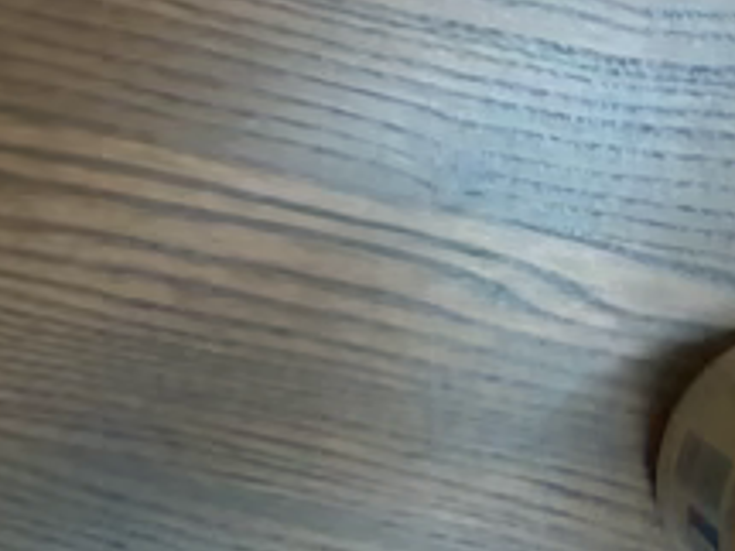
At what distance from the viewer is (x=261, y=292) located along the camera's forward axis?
0.247 meters

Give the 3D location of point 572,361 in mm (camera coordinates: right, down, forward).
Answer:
(46, 20, 254)

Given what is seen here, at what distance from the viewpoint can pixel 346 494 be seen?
0.833 feet

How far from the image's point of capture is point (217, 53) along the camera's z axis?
240mm

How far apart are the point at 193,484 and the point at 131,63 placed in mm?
94

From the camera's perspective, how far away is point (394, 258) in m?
0.248

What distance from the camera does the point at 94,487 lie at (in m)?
0.249

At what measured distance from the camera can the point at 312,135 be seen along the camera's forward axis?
0.243 m

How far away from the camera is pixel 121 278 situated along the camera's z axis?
0.244 metres

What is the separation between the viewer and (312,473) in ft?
0.829

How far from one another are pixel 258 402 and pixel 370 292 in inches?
1.39

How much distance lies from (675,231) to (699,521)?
6.5 centimetres

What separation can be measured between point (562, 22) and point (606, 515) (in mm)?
112

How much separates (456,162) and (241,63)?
0.051 metres

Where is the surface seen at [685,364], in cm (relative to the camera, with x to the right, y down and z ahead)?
(7.3, 2.1, 25.7)

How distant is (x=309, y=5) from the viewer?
0.787ft

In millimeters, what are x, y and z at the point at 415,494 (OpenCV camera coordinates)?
(11, 51, 255)

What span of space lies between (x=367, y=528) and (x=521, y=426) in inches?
1.69
